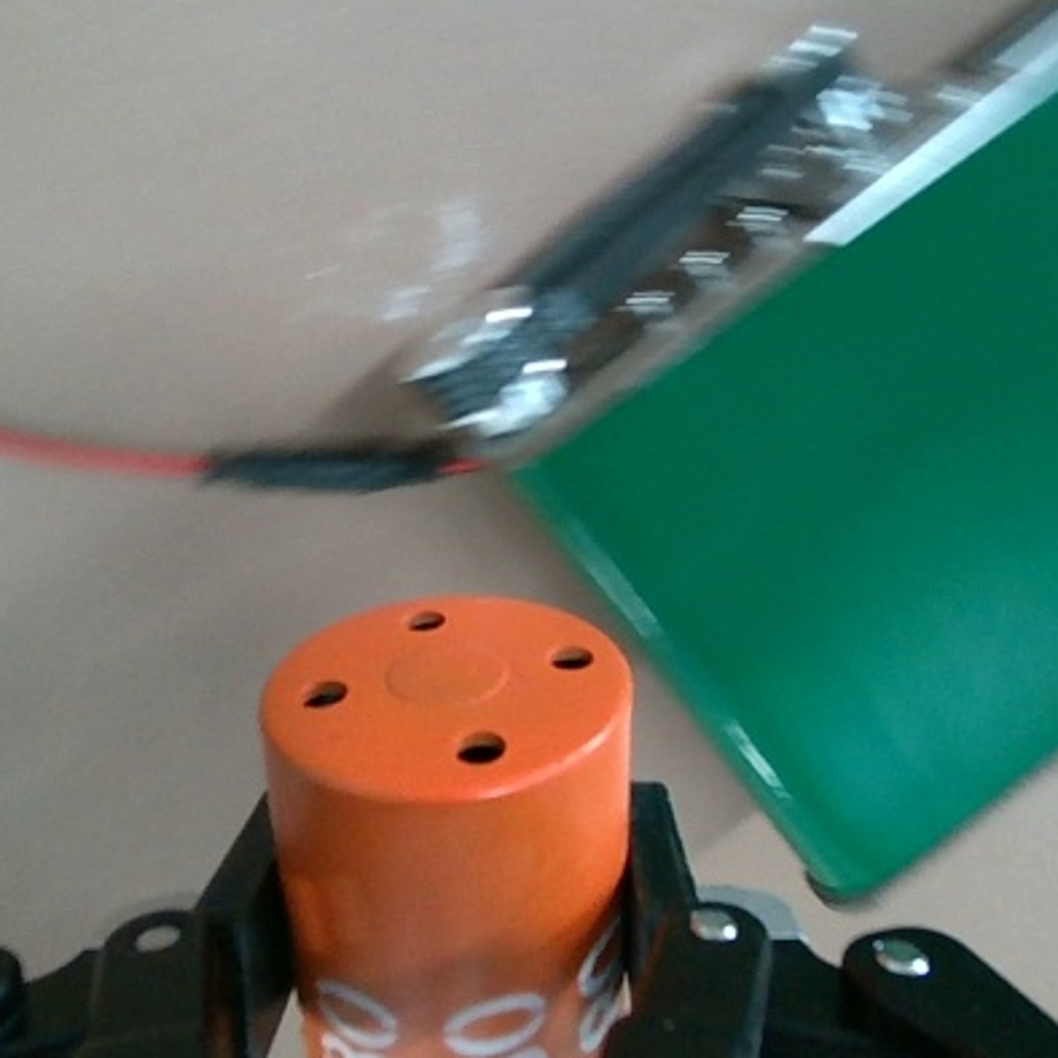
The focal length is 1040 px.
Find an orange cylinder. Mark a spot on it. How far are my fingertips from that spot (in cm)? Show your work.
Where the fingertips would meet: at (466, 840), depth ≈ 16.4 cm
Orange cylinder: at (449, 731), depth ≈ 11.7 cm
Forward = object depth - fingertip depth = 11.7 - 16.4 = -4.7 cm
Right of the fingertips ≈ 0.1 cm
Down from the fingertips ≈ -3.0 cm
Distance = sqrt(forward^2 + right^2 + down^2) = sqrt((-4.7)^2 + 0.1^2 + (-3.0)^2) = 5.6 cm
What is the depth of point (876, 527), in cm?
23.2
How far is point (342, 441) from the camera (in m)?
0.27
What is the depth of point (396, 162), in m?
0.25
